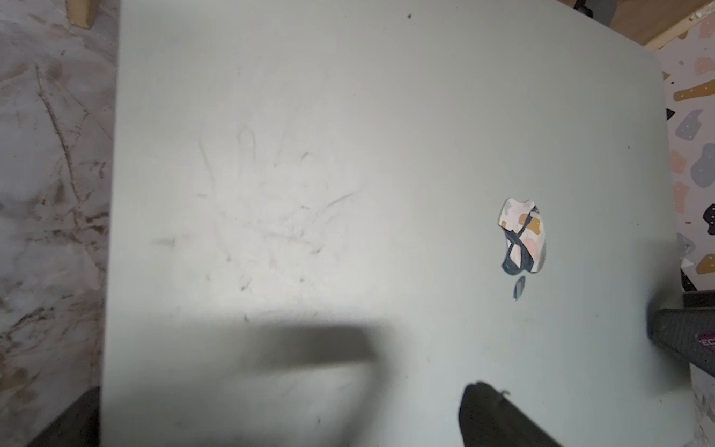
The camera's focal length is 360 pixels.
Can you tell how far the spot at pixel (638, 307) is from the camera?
0.215 meters
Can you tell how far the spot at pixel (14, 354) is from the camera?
0.143 meters
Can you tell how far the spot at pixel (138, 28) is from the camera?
0.076 meters
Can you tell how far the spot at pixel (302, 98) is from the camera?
0.102 meters
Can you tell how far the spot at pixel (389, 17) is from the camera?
0.124 meters
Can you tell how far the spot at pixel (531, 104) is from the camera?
0.171 meters
